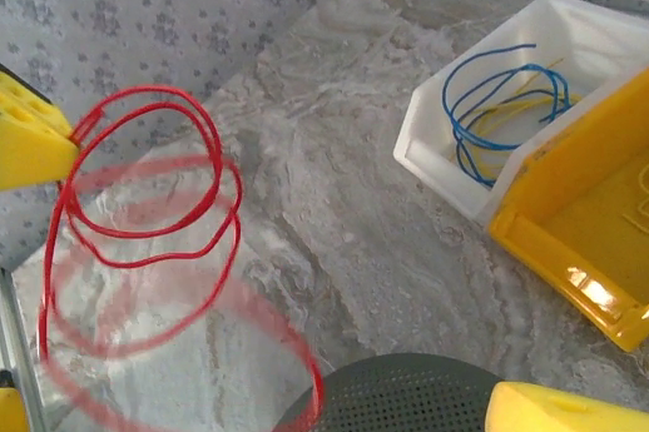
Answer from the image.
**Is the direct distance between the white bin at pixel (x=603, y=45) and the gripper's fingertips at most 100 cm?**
Yes.

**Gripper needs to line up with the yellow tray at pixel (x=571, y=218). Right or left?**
Right.

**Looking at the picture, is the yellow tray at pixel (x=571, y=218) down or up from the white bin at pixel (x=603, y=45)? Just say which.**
Down.

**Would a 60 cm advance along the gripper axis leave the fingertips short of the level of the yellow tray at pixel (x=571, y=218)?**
No.

